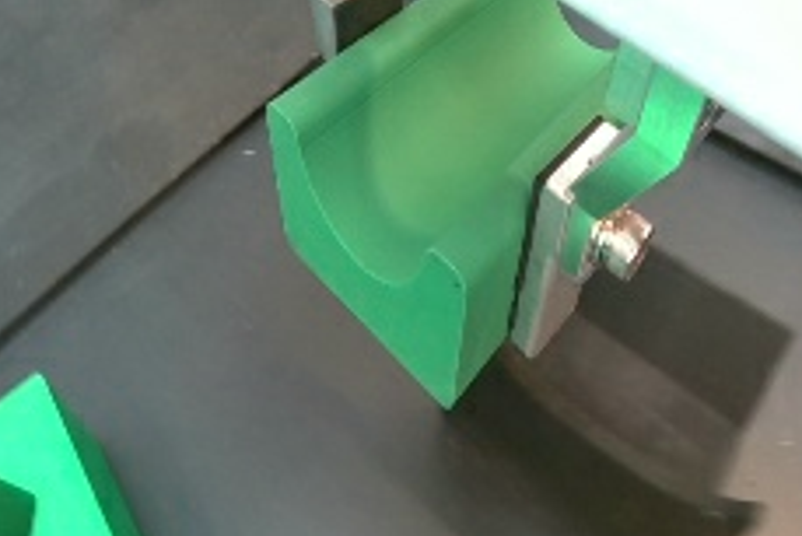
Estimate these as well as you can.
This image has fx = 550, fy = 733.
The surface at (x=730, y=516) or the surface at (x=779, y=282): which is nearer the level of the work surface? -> The surface at (x=779, y=282).
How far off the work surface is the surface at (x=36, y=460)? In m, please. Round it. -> 0.05 m.
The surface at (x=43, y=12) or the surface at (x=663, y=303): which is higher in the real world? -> The surface at (x=43, y=12).
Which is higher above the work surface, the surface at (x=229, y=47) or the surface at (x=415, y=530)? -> The surface at (x=229, y=47).
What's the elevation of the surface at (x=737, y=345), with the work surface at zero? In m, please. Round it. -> 0.03 m.
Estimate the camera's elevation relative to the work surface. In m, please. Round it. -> 0.24 m.
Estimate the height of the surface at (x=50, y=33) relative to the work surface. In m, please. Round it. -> 0.07 m.
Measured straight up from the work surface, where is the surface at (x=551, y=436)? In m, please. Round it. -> 0.04 m.
